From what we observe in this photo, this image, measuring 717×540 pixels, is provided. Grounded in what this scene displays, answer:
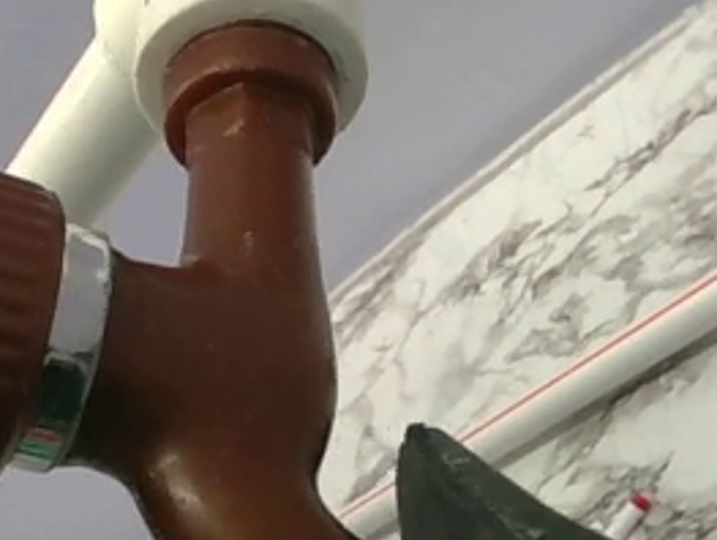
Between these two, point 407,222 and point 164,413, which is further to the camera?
point 407,222

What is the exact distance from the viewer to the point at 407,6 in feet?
2.396

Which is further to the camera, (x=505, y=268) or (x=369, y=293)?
(x=369, y=293)

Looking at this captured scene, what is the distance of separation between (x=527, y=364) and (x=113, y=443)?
1.960 ft

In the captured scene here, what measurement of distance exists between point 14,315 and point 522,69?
69.8 centimetres

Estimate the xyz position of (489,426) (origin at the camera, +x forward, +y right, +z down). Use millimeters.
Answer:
(667, 78, 96)

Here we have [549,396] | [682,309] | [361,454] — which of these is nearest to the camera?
[682,309]

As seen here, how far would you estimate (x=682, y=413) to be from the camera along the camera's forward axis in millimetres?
581

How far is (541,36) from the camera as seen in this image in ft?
2.467

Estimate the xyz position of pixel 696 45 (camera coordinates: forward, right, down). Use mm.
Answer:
(697, 204, -137)

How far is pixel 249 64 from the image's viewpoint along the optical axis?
15.7 centimetres

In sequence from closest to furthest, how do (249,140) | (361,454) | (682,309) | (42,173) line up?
(249,140) → (42,173) → (682,309) → (361,454)

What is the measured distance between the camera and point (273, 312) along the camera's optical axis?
133 mm

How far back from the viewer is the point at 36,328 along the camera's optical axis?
0.108m

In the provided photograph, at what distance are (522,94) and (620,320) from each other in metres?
0.214

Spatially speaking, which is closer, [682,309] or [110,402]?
[110,402]

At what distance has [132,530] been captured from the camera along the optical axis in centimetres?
99.7

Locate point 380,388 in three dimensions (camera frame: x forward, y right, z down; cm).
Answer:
(83.4, 1.5, 9.2)

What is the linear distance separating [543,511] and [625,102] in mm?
652

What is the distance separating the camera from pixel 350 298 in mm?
934

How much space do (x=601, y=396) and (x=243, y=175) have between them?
517 millimetres

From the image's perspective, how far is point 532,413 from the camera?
0.652 meters

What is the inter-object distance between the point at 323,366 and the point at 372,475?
2.201 feet
